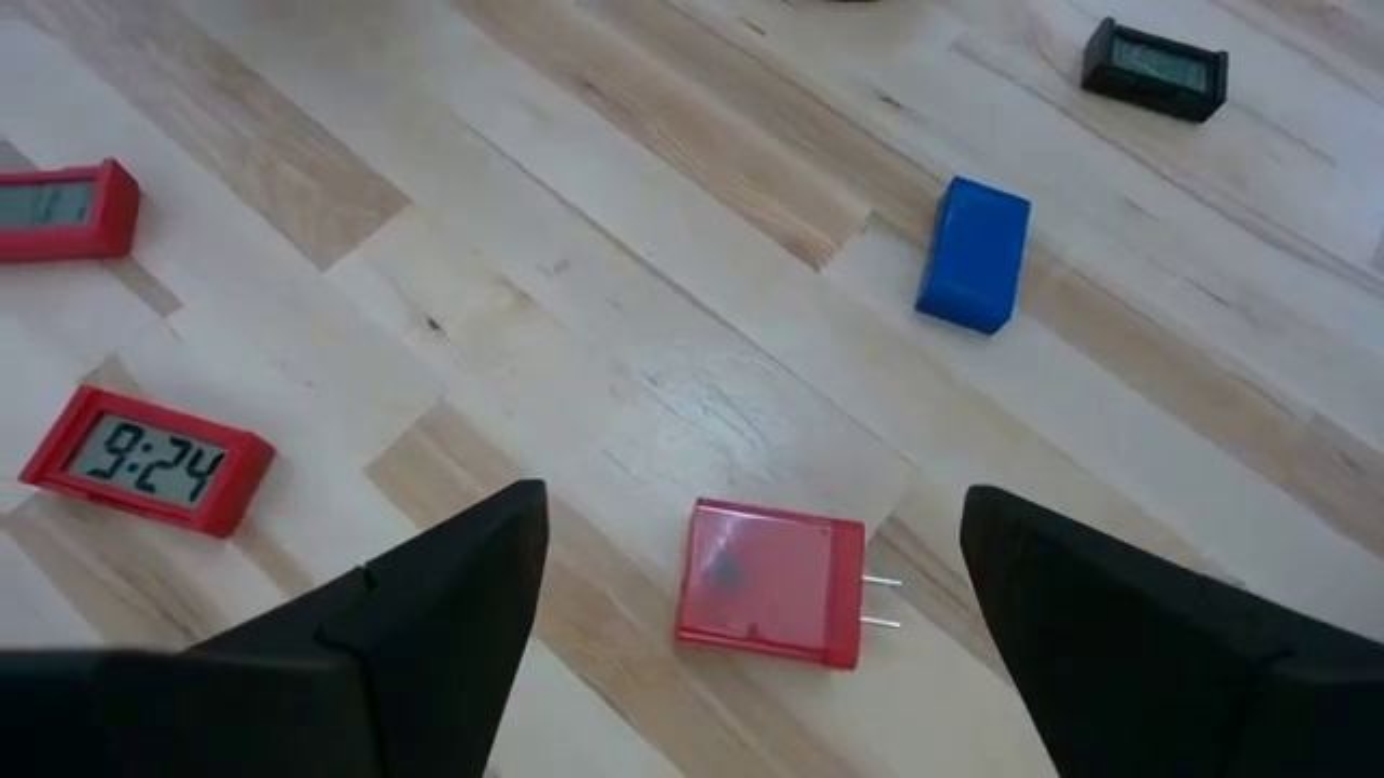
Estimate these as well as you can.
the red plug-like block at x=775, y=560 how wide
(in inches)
2.1 in
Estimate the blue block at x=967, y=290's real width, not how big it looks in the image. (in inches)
1.4 in
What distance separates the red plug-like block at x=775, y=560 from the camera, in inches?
8.6 in
